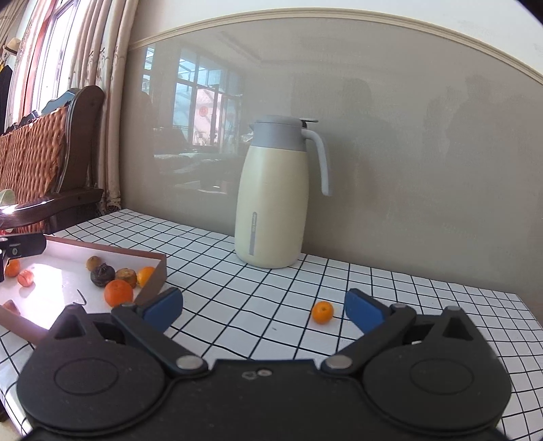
Question: Looking at this photo, what's the depth of the dark round fruit at (x=102, y=275) in inches? Leave out the unit.
Answer: 12.8

Question: How far apart, point to point, are the surface at (x=248, y=259) and the dark round fruit at (x=102, y=275) in inches? Leave out the unit.
Answer: 10.3

Question: How far does the surface at (x=227, y=109) lie from the point of view of this shot in inches? Leave out the unit.
Answer: 21.8

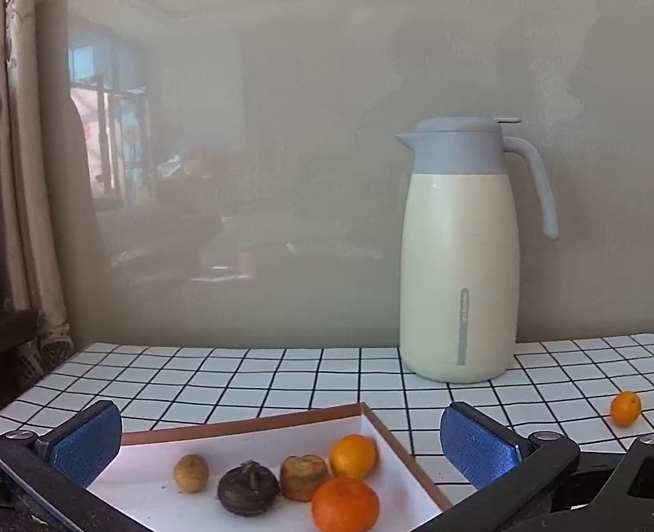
Question: Looking at this photo, what's the depth of the surface at (x=300, y=323) in inches? Leave out the unit.
Answer: 25.5

Question: How far apart, point to point, are the surface at (x=474, y=138) and the dark round fruit at (x=248, y=488) in inches? Leave out the unit.
Answer: 14.8

Question: How far does the dark round fruit at (x=248, y=488) lie from the point of view of this shot in inches? Leave out the unit.
Answer: 11.7

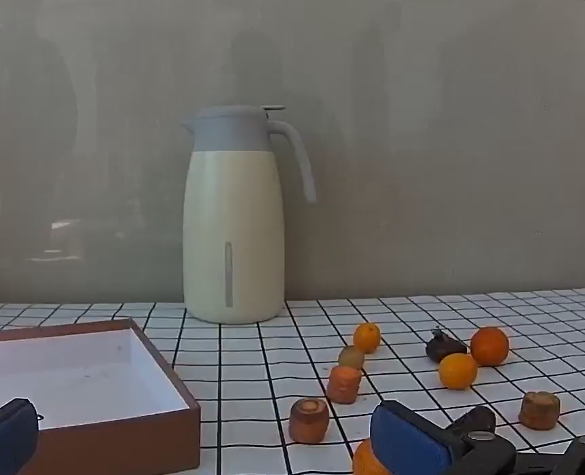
Question: Looking at this photo, what's the depth of the cream thermos jug at (x=234, y=221) in inches? Leave out the unit.
Answer: 24.3

Question: How far apart, point to point, are the shallow brown box at (x=105, y=442) and the surface at (x=17, y=42) in inches? Leave out the unit.
Answer: 26.7

Question: How far does the surface at (x=488, y=201) lie from the point of view of this shot in inches? Leave out the unit.
Answer: 31.8

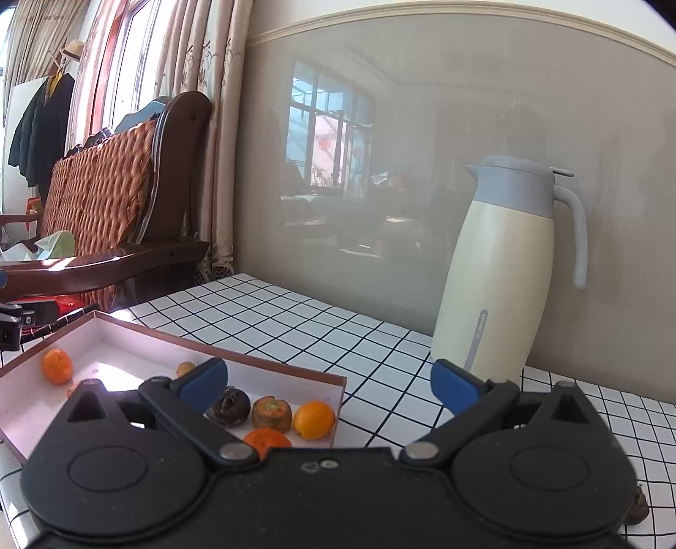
Question: Looking at this photo, what's the depth of the checked tablecloth at (x=296, y=321) in inches? Leave out the unit.
Answer: 19.1

Question: How far apart, point to point, are the surface at (x=359, y=253) and the jug at (x=503, y=270) in inches? Leave out the unit.
Answer: 11.3

Question: How far does the jug at (x=503, y=270) lie from the point of view of this shot in inches? Leave out the unit.
Answer: 11.9

